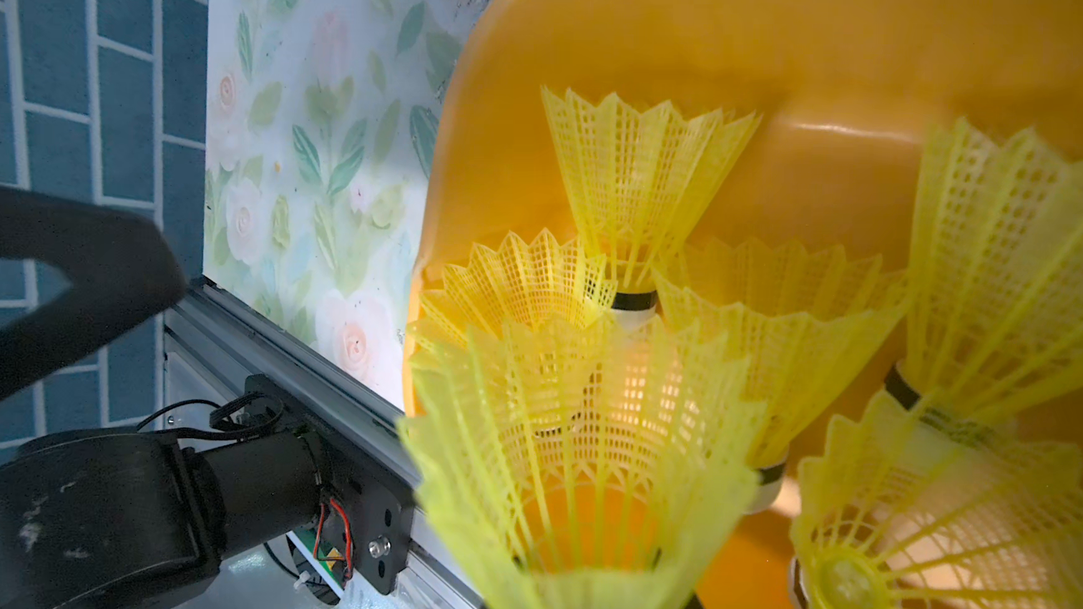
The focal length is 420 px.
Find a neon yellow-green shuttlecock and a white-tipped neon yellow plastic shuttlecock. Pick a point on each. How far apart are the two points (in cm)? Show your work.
Neon yellow-green shuttlecock: at (646, 166), depth ≈ 11.3 cm
White-tipped neon yellow plastic shuttlecock: at (975, 574), depth ≈ 10.3 cm
Gap across the image ≈ 12.6 cm
Depth gap = 11.3 − 10.3 = 1.0 cm
Distance = √(gap across the image² + depth gap²) = √(12.6² + 1.0²) = 12.6 cm
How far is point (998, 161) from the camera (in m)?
0.082
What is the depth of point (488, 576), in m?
0.069
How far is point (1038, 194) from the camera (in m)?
0.079
